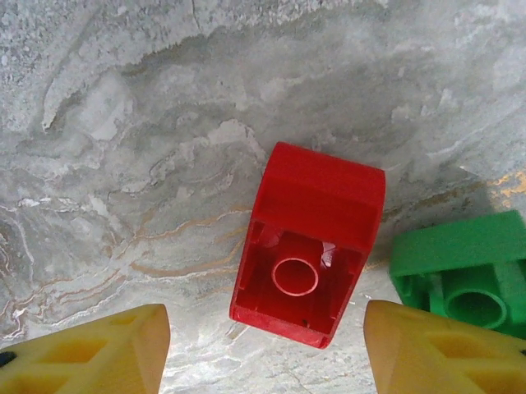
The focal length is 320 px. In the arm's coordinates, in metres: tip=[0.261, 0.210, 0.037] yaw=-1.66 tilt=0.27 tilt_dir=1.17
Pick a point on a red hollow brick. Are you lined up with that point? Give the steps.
Red hollow brick: at (316, 214)
Where the gripper would land: (269, 314)
Error right in the image ≈ 0.012 m
Error up in the image ≈ 0.032 m
Image right, in the arm's axes = (cos(yaw), sin(yaw)) = (cos(-1.66), sin(-1.66)) = (-0.089, -0.996)
Image up, in the arm's axes = (-sin(yaw), cos(yaw)) = (0.996, -0.089)
Move = error right × image right + error up × image up = 0.012 × (-0.089, -0.996) + 0.032 × (0.996, -0.089) = (0.031, -0.015) m
Goal = tip + move = (0.261, 0.210) + (0.031, -0.015) = (0.292, 0.195) m
Length of the move = √(0.031² + (-0.015)²) = 0.034 m
Lined up (within 0.02 m)? 0.034 ≥ 0.02, so no
